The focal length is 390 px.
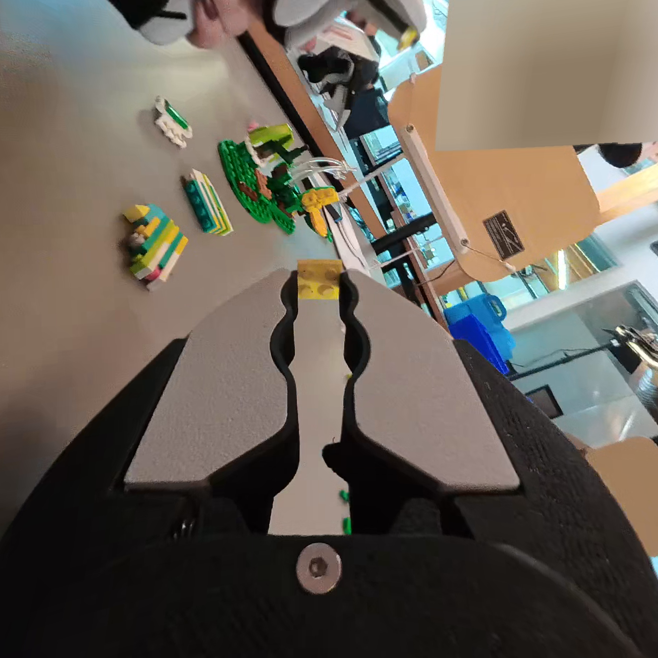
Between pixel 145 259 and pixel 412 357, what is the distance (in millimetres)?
123

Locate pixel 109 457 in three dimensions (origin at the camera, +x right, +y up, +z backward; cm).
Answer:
(-3.8, -2.2, -6.9)

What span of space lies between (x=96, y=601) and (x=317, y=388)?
0.24 metres

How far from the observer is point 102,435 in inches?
2.86

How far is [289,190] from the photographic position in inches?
13.36

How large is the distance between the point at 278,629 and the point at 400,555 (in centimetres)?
1.7

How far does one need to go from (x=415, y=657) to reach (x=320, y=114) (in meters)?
0.74

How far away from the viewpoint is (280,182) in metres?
0.34

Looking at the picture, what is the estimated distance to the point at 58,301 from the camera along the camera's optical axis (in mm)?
126

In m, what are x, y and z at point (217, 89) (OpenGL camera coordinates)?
(-0.110, 0.237, -0.359)

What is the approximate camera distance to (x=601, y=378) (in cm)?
354.0

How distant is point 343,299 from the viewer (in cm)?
12.2

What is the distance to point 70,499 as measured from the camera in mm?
63

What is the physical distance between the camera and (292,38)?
0.20 meters

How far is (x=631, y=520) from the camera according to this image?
139.0 centimetres

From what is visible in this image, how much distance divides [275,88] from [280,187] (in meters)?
0.40

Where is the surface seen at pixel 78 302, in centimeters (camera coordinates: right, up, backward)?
(-8.7, 1.0, -13.2)
